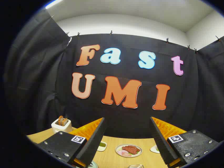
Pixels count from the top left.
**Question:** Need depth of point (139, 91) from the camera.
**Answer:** Approximately 799 mm

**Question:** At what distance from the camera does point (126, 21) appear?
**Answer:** Approximately 1183 mm

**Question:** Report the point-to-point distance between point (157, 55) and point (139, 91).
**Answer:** Approximately 516 mm

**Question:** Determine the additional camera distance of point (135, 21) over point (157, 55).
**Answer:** Approximately 359 mm

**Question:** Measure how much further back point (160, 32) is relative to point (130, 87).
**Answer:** Approximately 287 mm

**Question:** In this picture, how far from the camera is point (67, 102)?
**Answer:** Approximately 969 mm

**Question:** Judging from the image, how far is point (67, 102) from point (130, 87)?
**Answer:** Approximately 798 mm

